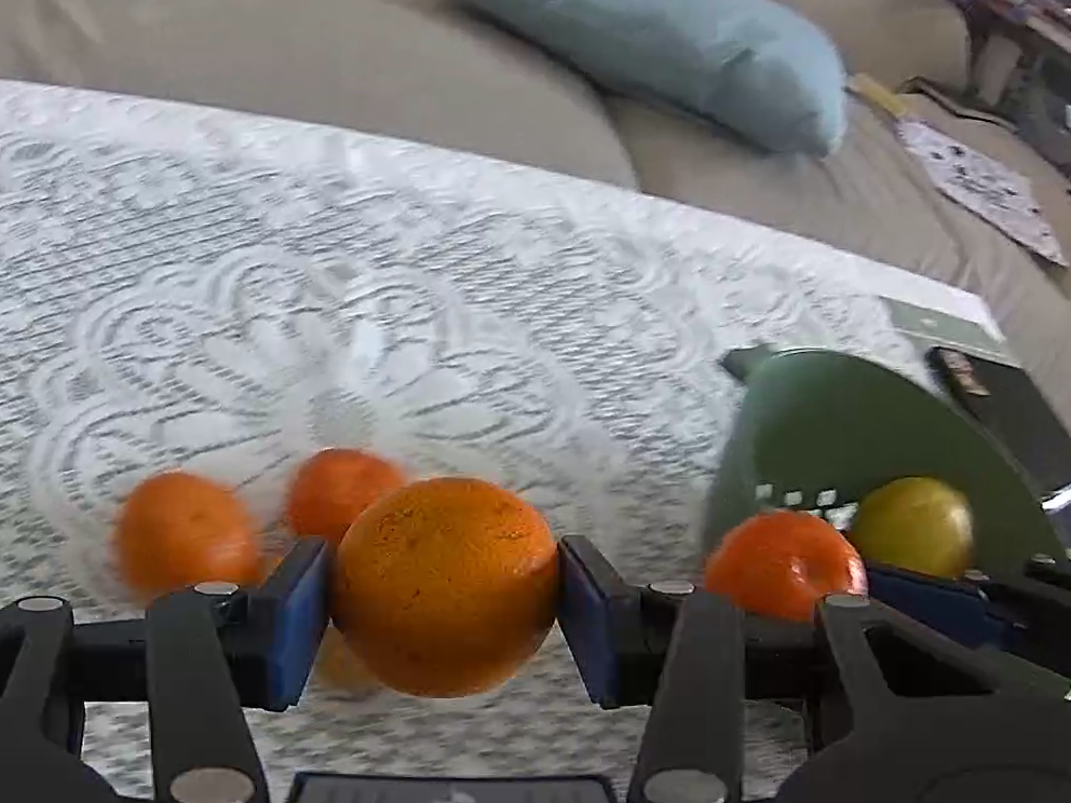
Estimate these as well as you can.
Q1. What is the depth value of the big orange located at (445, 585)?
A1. 131 millimeters

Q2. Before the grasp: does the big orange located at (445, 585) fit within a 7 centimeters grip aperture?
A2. Yep

